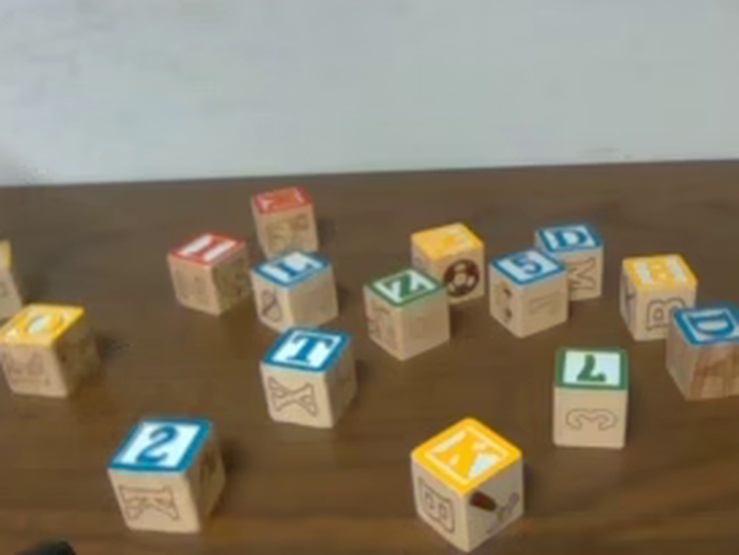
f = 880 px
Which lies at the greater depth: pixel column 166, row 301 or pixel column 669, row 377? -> The farther one is pixel column 166, row 301.
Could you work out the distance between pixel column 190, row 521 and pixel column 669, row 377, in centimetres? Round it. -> Looks like 21 cm.
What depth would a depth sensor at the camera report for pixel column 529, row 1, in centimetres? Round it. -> It's 56 cm away.
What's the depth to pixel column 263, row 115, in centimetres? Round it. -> It's 62 cm away.
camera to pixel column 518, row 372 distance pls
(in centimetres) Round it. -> Somewhere near 40 cm.
